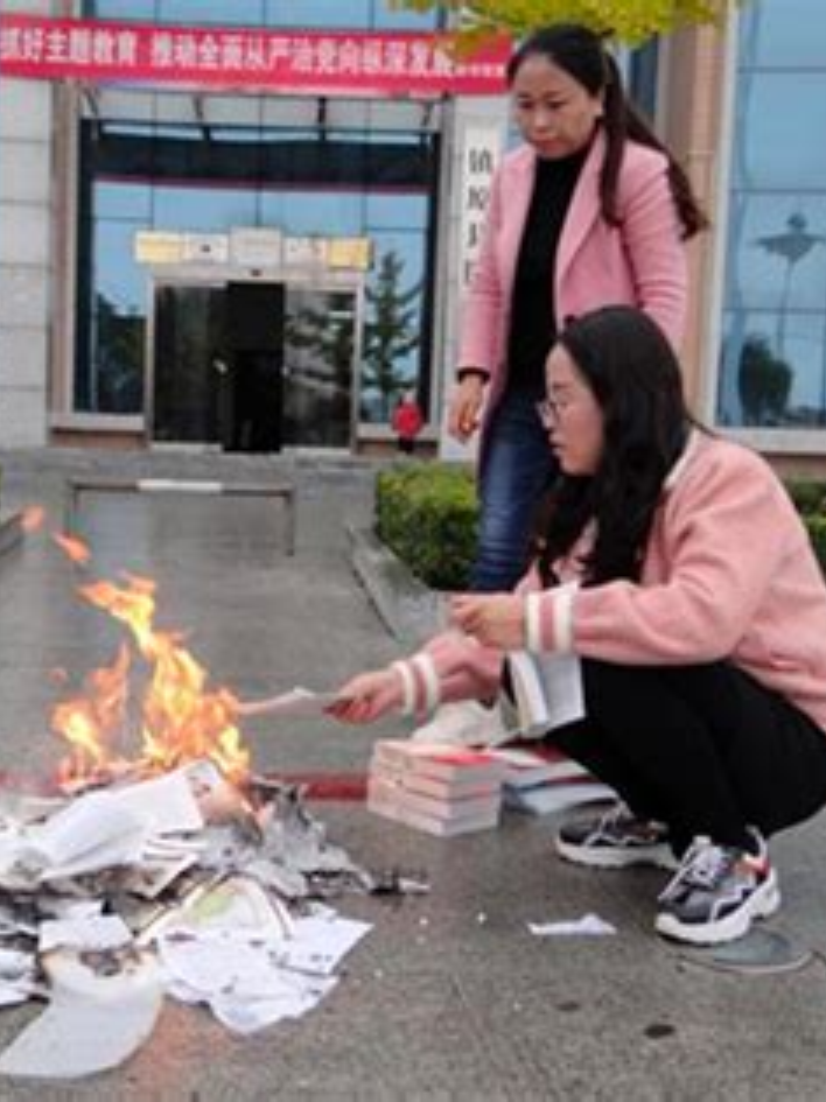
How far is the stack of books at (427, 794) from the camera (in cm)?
398.8
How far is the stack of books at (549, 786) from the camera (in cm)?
422.3
